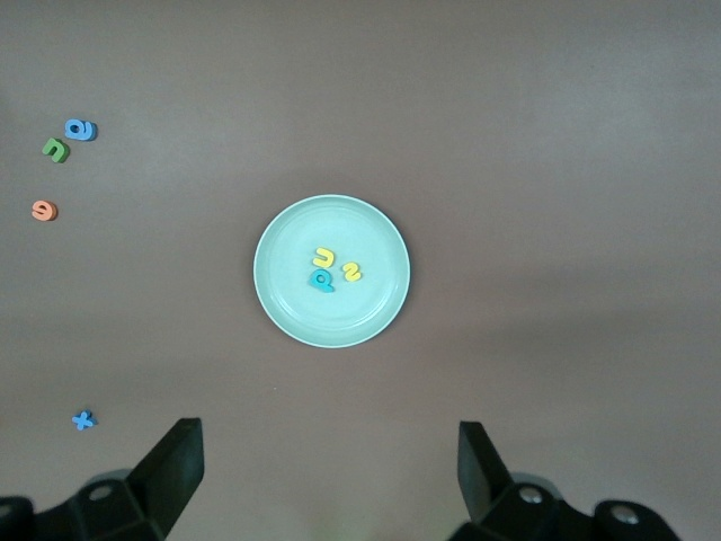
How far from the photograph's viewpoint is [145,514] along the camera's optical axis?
11.2 cm

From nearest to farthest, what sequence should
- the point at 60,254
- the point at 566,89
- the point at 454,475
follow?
the point at 566,89 → the point at 60,254 → the point at 454,475

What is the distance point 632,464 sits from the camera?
2.071 ft

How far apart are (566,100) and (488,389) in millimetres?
392

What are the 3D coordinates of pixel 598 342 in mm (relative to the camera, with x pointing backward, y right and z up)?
(-597, 324, -96)

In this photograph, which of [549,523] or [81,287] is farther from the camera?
[81,287]

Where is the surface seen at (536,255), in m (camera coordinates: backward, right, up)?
(-0.574, 0.229, 0.022)

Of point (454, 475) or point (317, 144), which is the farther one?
point (454, 475)

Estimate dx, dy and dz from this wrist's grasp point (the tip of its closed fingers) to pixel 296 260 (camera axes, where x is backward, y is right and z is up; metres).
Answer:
(-0.405, -0.076, 0.075)

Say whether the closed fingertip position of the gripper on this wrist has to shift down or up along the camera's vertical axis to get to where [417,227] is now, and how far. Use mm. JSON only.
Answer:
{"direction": "up", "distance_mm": 118}

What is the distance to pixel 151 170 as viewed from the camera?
555 millimetres

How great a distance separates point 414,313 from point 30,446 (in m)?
0.588

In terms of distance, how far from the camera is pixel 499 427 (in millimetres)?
621

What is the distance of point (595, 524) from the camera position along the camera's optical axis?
0.098m

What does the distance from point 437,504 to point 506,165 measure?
0.496 m

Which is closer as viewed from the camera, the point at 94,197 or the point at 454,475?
the point at 94,197

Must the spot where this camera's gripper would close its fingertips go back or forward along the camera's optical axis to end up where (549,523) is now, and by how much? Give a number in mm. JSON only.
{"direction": "back", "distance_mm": 68}

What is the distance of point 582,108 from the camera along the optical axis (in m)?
0.540

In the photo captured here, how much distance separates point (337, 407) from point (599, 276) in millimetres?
400

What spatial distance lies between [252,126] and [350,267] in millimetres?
216

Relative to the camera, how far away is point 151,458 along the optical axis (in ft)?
0.399

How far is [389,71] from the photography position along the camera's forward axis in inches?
20.94

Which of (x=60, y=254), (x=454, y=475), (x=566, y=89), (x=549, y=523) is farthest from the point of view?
(x=454, y=475)

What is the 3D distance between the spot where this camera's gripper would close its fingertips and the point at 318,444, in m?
0.503

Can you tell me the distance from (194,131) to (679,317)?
2.262 ft

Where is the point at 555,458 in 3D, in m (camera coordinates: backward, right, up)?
(-0.630, 0.280, -0.271)

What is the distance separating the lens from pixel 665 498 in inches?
25.25
